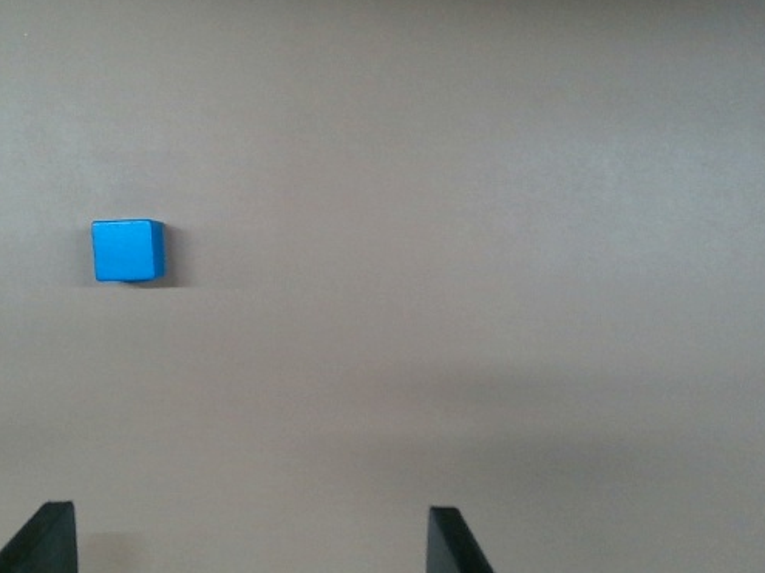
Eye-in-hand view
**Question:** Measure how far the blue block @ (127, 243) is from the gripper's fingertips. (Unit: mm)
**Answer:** 364

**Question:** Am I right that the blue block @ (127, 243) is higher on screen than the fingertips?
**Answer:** yes

